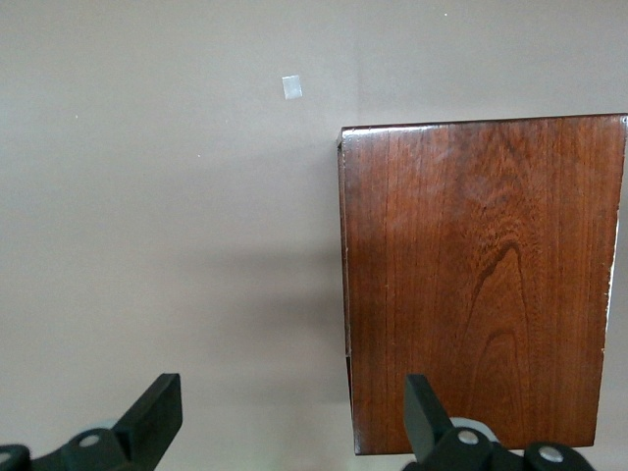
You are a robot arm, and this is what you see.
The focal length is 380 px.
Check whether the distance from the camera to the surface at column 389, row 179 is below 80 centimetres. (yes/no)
Yes.

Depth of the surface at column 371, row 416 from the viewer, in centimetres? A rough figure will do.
40 centimetres.

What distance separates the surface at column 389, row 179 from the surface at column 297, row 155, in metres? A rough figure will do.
0.23 metres.

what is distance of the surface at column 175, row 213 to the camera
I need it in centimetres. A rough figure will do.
57 centimetres.

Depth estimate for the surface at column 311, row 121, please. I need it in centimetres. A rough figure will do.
54 centimetres.

